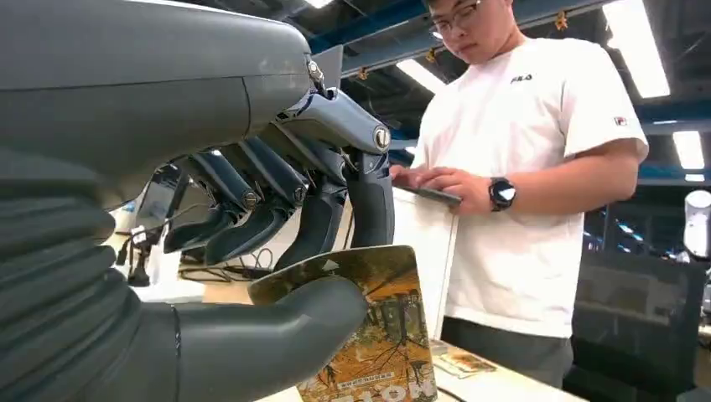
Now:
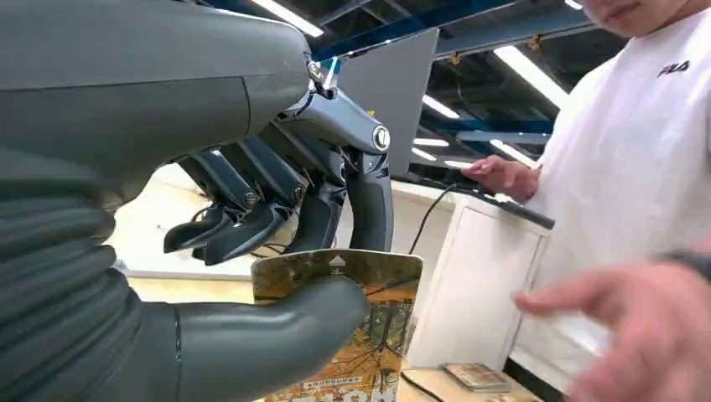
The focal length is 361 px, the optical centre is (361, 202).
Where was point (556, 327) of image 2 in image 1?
[475, 290]
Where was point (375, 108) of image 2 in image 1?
hidden
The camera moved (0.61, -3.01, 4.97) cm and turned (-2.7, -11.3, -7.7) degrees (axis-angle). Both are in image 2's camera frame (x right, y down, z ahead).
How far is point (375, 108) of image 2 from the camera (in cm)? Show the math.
Same point in image 1: hidden, so can't triangulate
Estimated depth ≈ 68.0 cm
